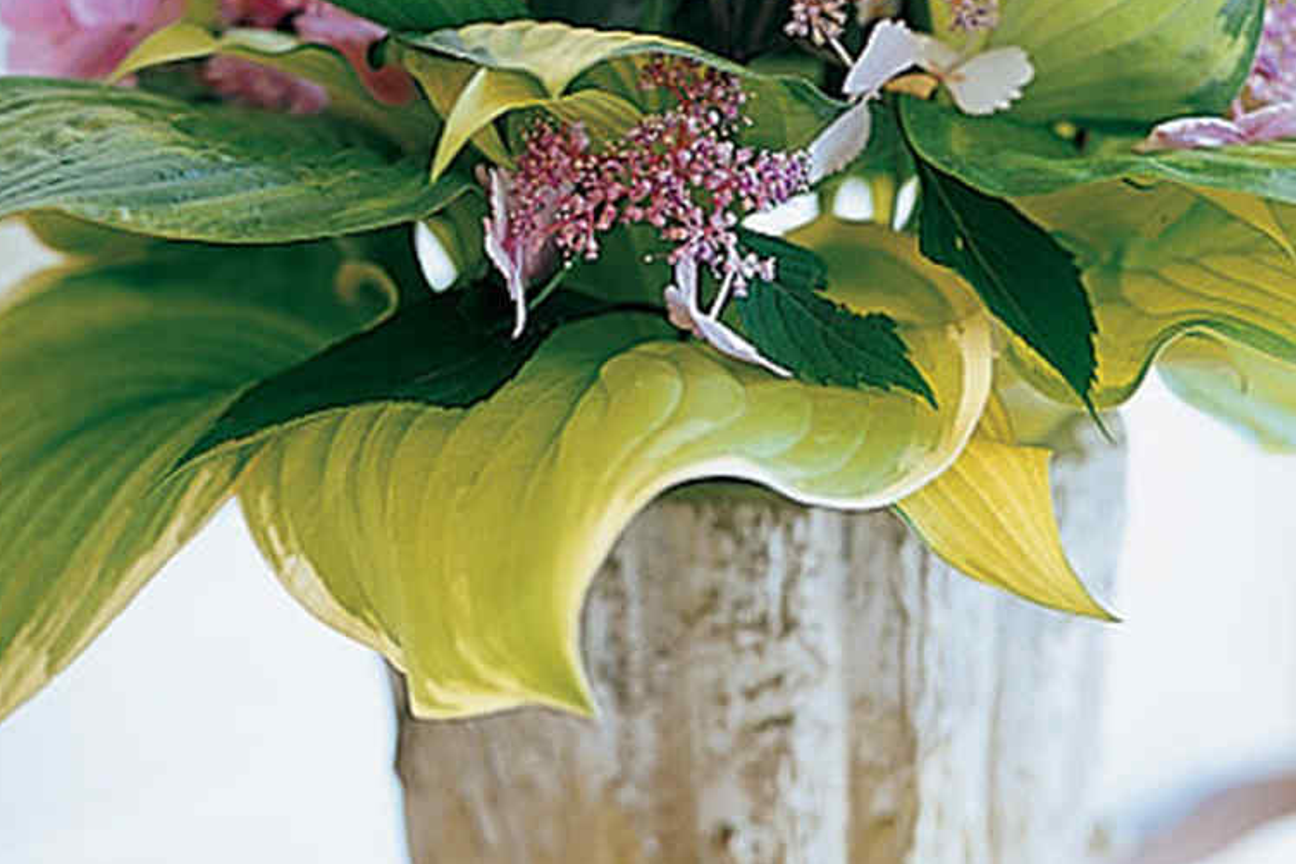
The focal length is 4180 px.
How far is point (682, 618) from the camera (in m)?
0.94
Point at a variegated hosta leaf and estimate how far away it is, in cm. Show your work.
Pixel: (577, 472)
Edges: (288, 586), (987, 331)
Apparent size = √((987 - 288)² + (586 - 331)²) = 744 px
Real size ≈ 15.2 cm
Distance = focal length × real size / apparent size = 4180 × 15.2 / 744 = 85.4 cm
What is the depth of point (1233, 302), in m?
0.90
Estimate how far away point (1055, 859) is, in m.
1.03
